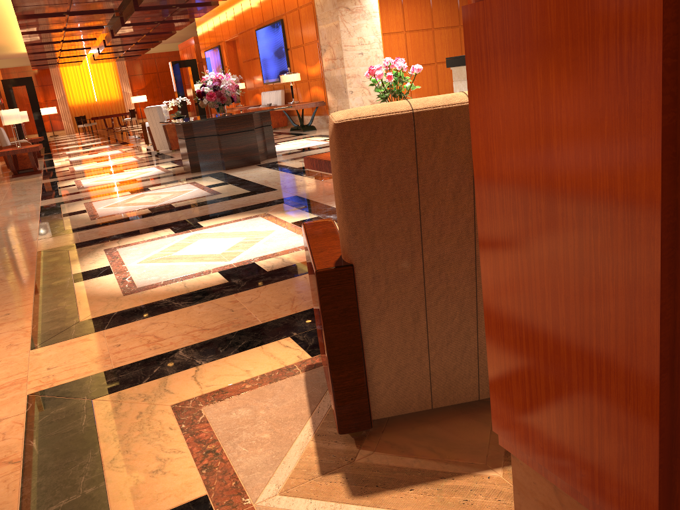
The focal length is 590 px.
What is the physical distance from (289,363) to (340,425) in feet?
2.03

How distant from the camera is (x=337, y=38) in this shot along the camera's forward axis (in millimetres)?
12065

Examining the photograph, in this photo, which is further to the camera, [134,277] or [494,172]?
[134,277]

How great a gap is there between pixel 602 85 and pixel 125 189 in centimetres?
765

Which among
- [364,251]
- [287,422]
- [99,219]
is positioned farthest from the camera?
[99,219]

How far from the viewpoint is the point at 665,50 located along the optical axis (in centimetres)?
64

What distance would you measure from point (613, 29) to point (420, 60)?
1403cm

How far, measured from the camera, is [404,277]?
1579 millimetres

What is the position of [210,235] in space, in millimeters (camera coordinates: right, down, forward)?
(-997, 30, 4544)

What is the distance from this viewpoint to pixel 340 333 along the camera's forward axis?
5.25ft

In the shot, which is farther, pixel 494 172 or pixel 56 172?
pixel 56 172

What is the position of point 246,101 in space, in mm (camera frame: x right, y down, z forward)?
(-3080, -4276, 19423)

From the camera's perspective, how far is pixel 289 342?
247cm

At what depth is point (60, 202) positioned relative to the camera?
7288 millimetres

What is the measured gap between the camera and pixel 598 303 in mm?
797

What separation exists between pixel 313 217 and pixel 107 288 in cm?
171

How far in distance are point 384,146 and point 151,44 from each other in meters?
24.5

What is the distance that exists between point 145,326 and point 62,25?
49.7ft

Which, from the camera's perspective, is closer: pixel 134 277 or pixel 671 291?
pixel 671 291

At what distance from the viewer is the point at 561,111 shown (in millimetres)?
780

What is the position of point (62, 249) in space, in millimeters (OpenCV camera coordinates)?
(-2237, 144, 4747)

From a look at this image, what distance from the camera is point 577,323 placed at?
0.84 meters

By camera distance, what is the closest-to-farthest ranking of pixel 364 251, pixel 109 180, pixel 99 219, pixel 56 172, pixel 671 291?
pixel 671 291
pixel 364 251
pixel 99 219
pixel 109 180
pixel 56 172
